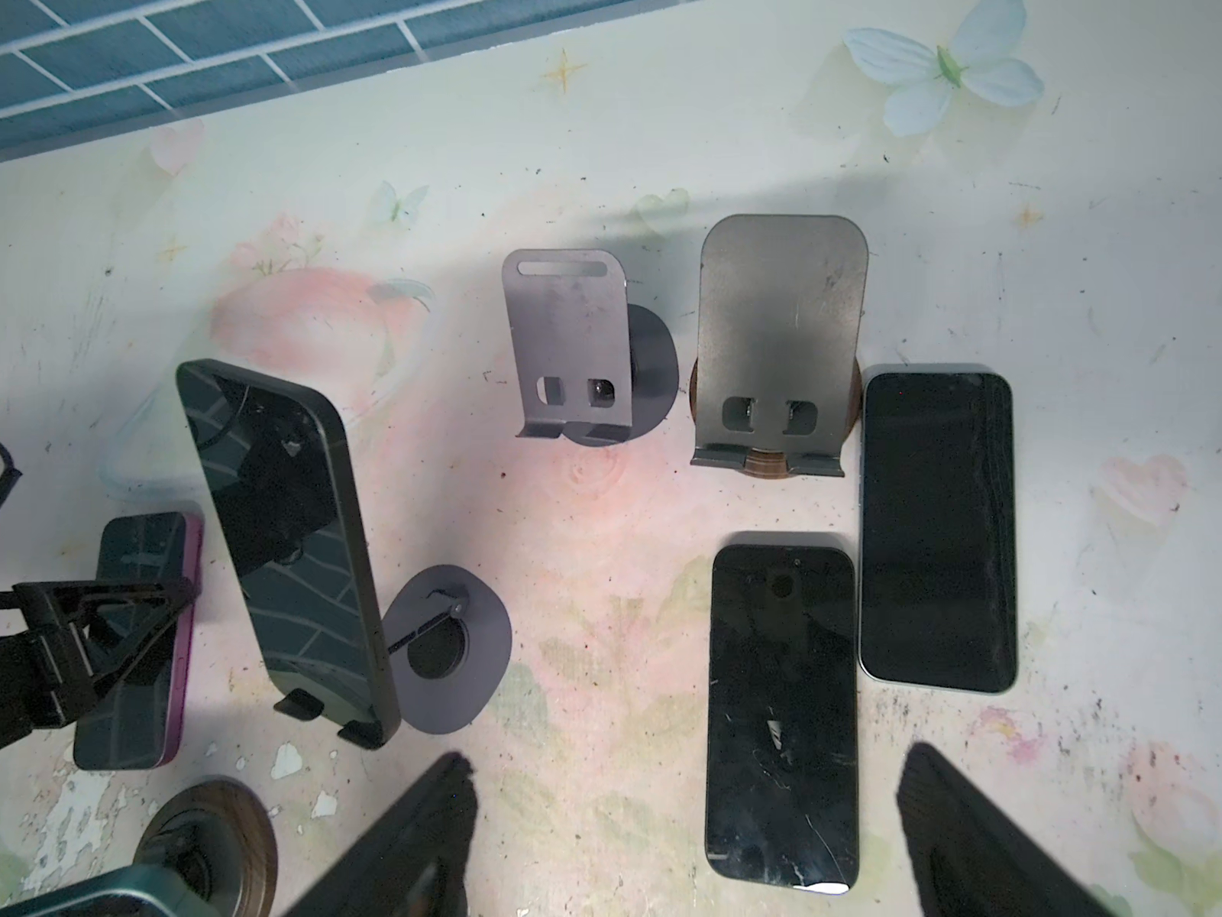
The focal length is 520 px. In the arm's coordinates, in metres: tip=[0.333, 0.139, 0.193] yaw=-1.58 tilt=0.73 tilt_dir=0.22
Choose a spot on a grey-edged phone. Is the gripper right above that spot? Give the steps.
Grey-edged phone: pixel (936, 527)
Spot straight below the gripper: (745, 671)
Error right in the image ≈ 0.097 m
Error up in the image ≈ 0.064 m
Image right, in the arm's axes = (cos(yaw), sin(yaw)) = (cos(-1.58), sin(-1.58)) = (-0.009, -1.000)
Image up, in the arm's axes = (-sin(yaw), cos(yaw)) = (1.000, -0.009)
Move = error right × image right + error up × image up = 0.097 × (-0.009, -1.000) + 0.064 × (1.000, -0.009) = (0.063, -0.098) m
Goal = tip + move = (0.333, 0.139) + (0.063, -0.098) = (0.396, 0.041) m
Length of the move = √(0.063² + (-0.098)²) = 0.117 m
Lined up (within 0.02 m)? 0.117 ≥ 0.02, so no
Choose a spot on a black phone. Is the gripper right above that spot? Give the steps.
Black phone: pixel (781, 714)
Spot straight below the gripper: (745, 671)
Error right in the image ≈ 0.017 m
Error up in the image ≈ -0.019 m
Image right, in the arm's axes = (cos(yaw), sin(yaw)) = (cos(-1.58), sin(-1.58)) = (-0.009, -1.000)
Image up, in the arm's axes = (-sin(yaw), cos(yaw)) = (1.000, -0.009)
Move = error right × image right + error up × image up = 0.017 × (-0.009, -1.000) + (-0.019) × (1.000, -0.009) = (-0.019, -0.017) m
Goal = tip + move = (0.333, 0.139) + (-0.019, -0.017) = (0.314, 0.122) m
Length of the move = √((-0.019)² + (-0.017)²) = 0.025 m
Lined up (within 0.02 m)? 0.025 ≥ 0.02, so no
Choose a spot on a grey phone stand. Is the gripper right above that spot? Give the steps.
Grey phone stand: pixel (448, 647)
Spot straight below the gripper: (745, 671)
Error right in the image ≈ -0.165 m
Error up in the image ≈ 0.010 m
Image right, in the arm's axes = (cos(yaw), sin(yaw)) = (cos(-1.58), sin(-1.58)) = (-0.009, -1.000)
Image up, in the arm's axes = (-sin(yaw), cos(yaw)) = (1.000, -0.009)
Move = error right × image right + error up × image up = -0.165 × (-0.009, -1.000) + 0.010 × (1.000, -0.009) = (0.011, 0.165) m
Goal = tip + move = (0.333, 0.139) + (0.011, 0.165) = (0.344, 0.304) m
Length of the move = √(0.011² + 0.165²) = 0.165 m
Lined up (within 0.02 m)? 0.165 ≥ 0.02, so no
